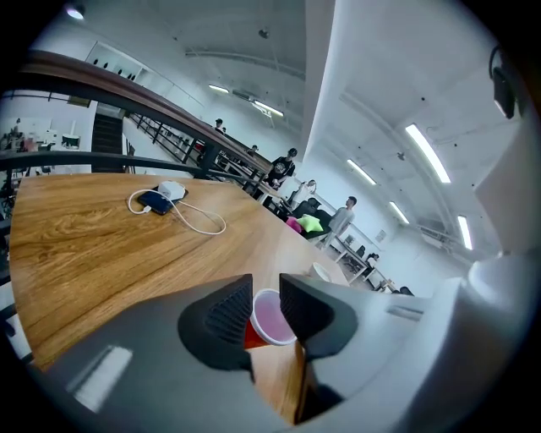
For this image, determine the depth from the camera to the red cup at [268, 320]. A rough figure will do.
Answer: The red cup at [268, 320] has a depth from the camera of 15 centimeters.
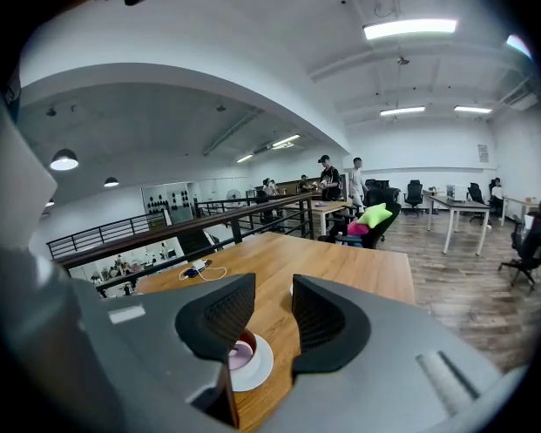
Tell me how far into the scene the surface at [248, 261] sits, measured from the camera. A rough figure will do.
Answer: From where the picture was taken, the surface at [248, 261] is about 70 centimeters away.
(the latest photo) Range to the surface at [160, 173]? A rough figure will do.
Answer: From where the picture was taken, the surface at [160, 173] is about 473 centimeters away.
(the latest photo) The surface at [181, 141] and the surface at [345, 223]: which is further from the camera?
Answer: Looking at the surface at [181, 141] and the surface at [345, 223], the one further back is the surface at [181, 141].
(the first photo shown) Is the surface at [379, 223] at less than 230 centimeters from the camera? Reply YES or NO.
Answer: NO.
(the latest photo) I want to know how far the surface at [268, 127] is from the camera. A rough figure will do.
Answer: Measured from the camera, the surface at [268, 127] is 432 centimeters away.
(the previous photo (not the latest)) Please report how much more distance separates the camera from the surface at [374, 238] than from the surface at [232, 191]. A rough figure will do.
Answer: Behind the surface at [232, 191], at a greater camera distance, sits the surface at [374, 238], by 425 centimeters.
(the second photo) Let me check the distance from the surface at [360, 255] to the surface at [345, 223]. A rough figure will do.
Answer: Straight-line distance, the surface at [360, 255] to the surface at [345, 223]: 103 centimeters.
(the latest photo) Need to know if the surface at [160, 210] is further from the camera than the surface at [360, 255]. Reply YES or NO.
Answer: YES.
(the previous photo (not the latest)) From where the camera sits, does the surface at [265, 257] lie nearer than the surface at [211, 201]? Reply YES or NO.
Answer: YES.
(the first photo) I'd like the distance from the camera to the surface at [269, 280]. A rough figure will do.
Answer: The z-distance from the camera to the surface at [269, 280] is 30 centimeters.
